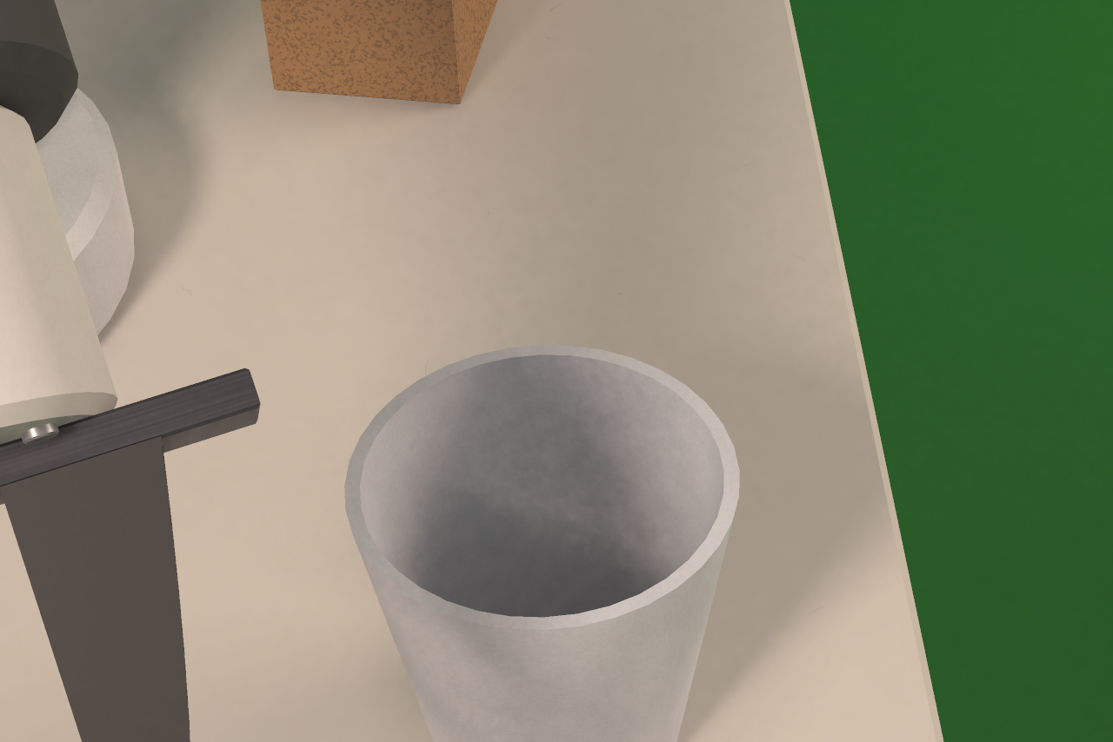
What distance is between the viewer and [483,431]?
45.5 cm

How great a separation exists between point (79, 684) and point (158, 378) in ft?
0.874

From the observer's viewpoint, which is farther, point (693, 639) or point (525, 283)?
point (525, 283)

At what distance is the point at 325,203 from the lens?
607 millimetres

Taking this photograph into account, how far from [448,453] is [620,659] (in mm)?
68

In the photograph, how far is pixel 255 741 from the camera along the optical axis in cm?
47.1

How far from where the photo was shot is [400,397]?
1.443ft

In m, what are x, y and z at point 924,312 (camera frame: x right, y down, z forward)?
(0.253, -0.040, 1.499)

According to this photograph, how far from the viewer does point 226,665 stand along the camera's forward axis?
1.598ft

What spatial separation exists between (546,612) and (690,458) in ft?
0.215

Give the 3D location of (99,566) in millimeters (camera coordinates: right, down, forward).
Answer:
(-62, 27, 298)

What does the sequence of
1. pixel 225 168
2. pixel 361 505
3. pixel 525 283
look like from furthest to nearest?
pixel 225 168, pixel 525 283, pixel 361 505

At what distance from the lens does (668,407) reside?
1.448 ft

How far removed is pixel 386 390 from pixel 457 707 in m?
0.141

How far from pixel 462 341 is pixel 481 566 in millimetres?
104

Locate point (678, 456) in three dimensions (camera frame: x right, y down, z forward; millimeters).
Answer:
(25, 17, 444)

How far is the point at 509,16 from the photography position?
0.672m

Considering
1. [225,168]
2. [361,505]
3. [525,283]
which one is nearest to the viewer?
[361,505]

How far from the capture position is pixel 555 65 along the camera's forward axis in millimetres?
652

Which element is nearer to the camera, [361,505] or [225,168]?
[361,505]

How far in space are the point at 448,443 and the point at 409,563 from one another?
0.026m

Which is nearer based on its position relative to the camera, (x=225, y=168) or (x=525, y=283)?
(x=525, y=283)

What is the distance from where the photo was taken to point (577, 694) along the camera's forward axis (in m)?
0.413
